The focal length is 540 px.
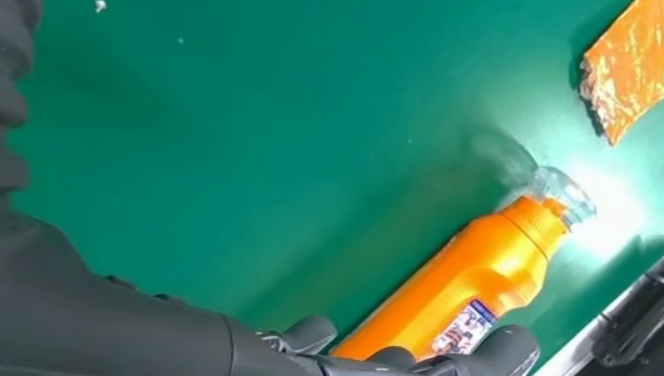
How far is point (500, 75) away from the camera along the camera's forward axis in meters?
0.363

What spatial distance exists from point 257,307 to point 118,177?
14.1 centimetres

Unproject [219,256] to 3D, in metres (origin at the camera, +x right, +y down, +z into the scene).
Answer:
(-0.067, 0.042, 0.338)

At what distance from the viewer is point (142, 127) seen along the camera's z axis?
272 mm

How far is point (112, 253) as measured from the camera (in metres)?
0.303

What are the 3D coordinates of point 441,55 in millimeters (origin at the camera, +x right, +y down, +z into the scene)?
(68, -81, 330)

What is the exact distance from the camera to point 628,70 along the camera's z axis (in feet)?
1.358

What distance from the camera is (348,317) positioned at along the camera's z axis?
1.414 ft

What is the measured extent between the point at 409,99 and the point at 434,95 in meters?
0.019

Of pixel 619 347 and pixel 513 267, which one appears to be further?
pixel 619 347

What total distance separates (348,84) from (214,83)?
0.076m

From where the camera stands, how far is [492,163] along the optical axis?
0.411 m

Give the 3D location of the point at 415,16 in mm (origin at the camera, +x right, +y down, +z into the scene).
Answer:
(48, -96, 307)

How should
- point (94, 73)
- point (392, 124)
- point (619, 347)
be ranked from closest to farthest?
point (94, 73), point (392, 124), point (619, 347)

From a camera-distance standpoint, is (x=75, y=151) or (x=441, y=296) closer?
(x=75, y=151)

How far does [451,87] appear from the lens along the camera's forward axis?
0.349 meters

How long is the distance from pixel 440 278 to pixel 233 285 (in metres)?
0.149

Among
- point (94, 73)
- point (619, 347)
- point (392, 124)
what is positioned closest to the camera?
point (94, 73)

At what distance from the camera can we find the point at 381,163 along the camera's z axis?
35.7 cm

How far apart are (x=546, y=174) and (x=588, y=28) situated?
11.3 centimetres

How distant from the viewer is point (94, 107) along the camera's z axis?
0.846ft

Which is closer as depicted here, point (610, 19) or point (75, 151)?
point (75, 151)

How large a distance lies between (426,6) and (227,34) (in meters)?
0.114
